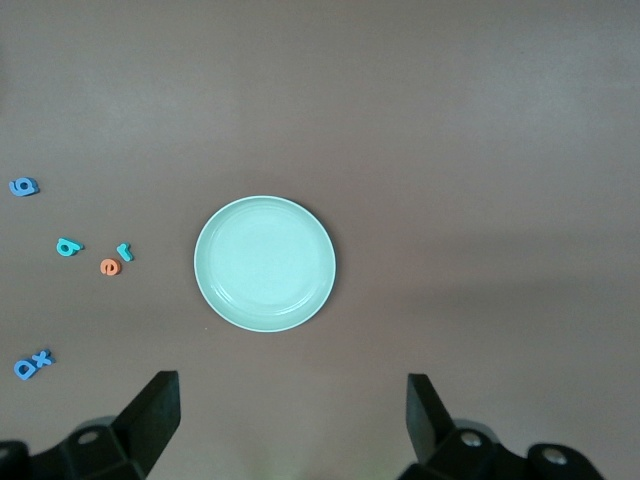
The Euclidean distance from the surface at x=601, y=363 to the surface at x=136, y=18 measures 83.1 cm.
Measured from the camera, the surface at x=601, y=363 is 59.0 cm away.
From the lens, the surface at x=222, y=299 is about 56.8 cm away.
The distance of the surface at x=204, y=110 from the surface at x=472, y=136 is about 36.6 cm.
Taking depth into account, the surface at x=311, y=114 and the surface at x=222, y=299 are 29.2 cm apart.
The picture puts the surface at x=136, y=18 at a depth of 50.1 cm.
